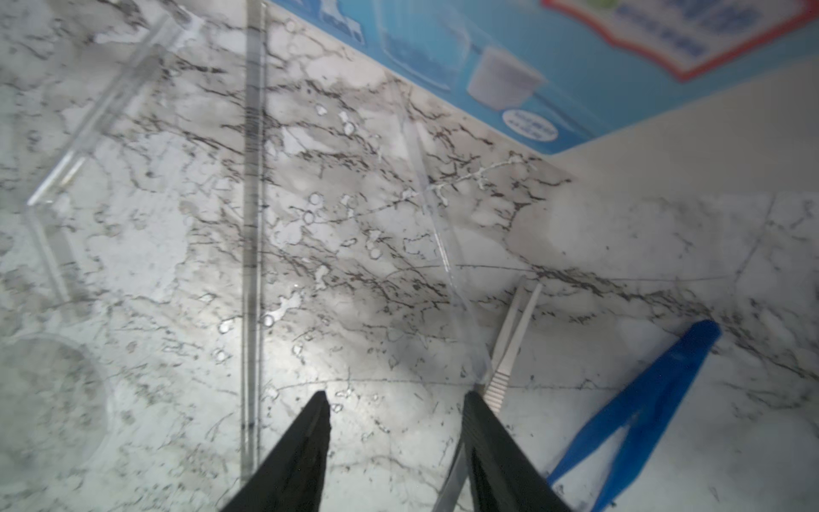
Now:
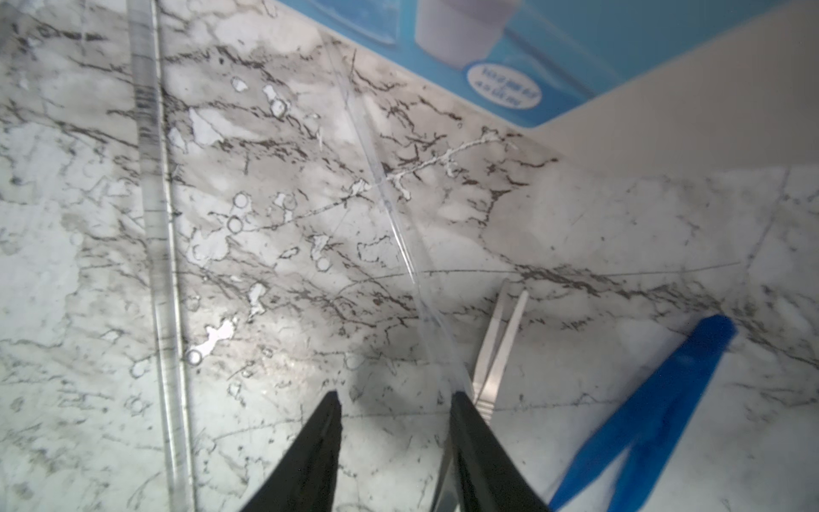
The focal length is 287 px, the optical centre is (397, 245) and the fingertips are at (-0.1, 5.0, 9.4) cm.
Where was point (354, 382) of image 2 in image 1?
[393, 351]
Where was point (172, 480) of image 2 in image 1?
[244, 419]
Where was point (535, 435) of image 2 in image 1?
[543, 411]
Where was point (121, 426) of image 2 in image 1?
[207, 371]
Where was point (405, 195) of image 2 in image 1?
[444, 202]
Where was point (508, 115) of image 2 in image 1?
[532, 144]
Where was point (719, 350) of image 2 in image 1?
[706, 350]
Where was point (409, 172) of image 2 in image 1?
[448, 184]
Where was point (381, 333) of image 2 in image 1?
[418, 313]
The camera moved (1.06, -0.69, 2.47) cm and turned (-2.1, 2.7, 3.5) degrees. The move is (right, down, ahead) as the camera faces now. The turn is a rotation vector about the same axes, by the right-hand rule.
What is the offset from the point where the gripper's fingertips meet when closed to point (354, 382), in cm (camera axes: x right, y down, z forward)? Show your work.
Match in image 1: (393, 351)
Lens distortion: small
Without the rotation = (393, 351) rotated by (2.1, -2.7, -3.5) degrees = (386, 340)
Disparity in y = 340 - 382 = -42 px
Pixels from centre = 340 - 245 = 95 px
Depth = (focal length * move down - pixels from centre * move ahead) / disparity = (287 * (-0.69) - 95 * 2.47) / (-42) = (-198.03 - 234.65) / (-42) = -432.68 / (-42) = 10.3 cm
Right of the camera ≈ -1.5 cm
Down from the camera ≈ 4.6 cm
Offset = (right, down, depth) - fingertips = (-1.5, 4.6, 10.3) - (-0.1, 5.0, 9.4) = (-1.4, -0.4, 0.9) cm
Between the fingers? maybe
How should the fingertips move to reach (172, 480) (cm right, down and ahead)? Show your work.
Match in image 1: (244, 419)
Lens distortion: small
Without the rotation = (244, 419) rotated by (2.1, -2.7, -3.5) degrees = (241, 418)
Disparity in x = 241 - 172 = 69 px
Pixels from centre = 241 - 397 = -156 px
Depth = (focal length * move right - pixels from centre * move ahead) / disparity = (287 * 1.06 - (-156) * 2.47) / 69 = (304.22 - (-385.32)) / 69 = 689.54 / 69 = 10.0 cm
Right of the camera ≈ -7.8 cm
Down from the camera ≈ 7.7 cm
Offset = (right, down, depth) - fingertips = (-7.8, 7.7, 10.0) - (-0.1, 5.0, 9.4) = (-7.7, 2.7, 0.6) cm
Between the fingers? no
